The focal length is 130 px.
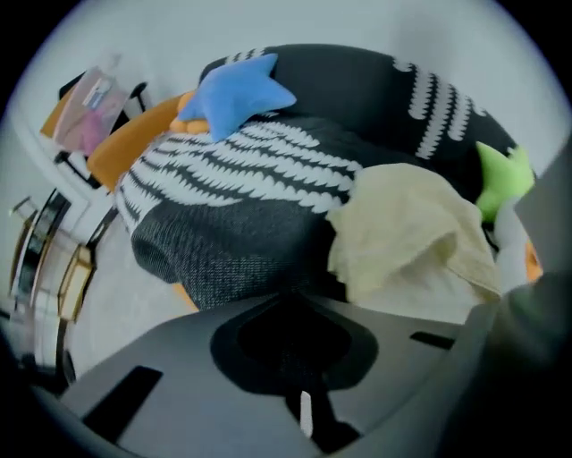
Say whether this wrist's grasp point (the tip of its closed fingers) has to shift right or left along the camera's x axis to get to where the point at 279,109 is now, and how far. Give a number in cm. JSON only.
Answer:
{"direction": "left", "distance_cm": 3.6}

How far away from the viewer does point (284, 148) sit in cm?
24.9

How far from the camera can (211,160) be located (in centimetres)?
22.5

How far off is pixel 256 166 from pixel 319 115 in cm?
30.5

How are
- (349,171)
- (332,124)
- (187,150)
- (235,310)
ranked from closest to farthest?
(235,310), (349,171), (187,150), (332,124)

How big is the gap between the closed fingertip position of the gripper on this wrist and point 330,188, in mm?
148

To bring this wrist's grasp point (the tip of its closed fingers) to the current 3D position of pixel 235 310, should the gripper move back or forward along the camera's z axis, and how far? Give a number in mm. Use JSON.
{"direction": "back", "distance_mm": 37}

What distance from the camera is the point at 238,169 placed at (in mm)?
208

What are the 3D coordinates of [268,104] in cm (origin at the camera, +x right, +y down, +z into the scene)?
(-5.1, -32.9, 27.8)

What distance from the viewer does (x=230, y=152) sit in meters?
0.240

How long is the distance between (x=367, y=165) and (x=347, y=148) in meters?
0.071

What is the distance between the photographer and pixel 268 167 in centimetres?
21.1

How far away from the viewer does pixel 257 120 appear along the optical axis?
13.73 inches

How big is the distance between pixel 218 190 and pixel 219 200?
0.081 feet

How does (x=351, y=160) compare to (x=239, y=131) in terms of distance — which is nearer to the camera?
(x=351, y=160)

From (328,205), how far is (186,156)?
1.062 ft

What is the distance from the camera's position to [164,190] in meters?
0.180

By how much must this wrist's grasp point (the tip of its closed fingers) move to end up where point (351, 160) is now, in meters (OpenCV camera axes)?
(0.121, -0.193, 0.131)

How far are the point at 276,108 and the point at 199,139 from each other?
23.4cm

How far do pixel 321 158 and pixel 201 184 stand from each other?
0.216 m

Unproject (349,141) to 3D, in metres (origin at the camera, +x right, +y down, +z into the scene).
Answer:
(0.162, -0.229, 0.298)

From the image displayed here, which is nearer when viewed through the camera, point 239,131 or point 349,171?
point 349,171

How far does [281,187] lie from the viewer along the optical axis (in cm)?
18.4

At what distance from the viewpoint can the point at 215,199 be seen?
0.560ft

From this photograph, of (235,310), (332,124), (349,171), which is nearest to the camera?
(235,310)

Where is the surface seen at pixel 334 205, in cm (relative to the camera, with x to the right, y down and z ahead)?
(6.1, -3.1, 16.9)

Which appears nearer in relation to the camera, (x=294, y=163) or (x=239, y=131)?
(x=294, y=163)
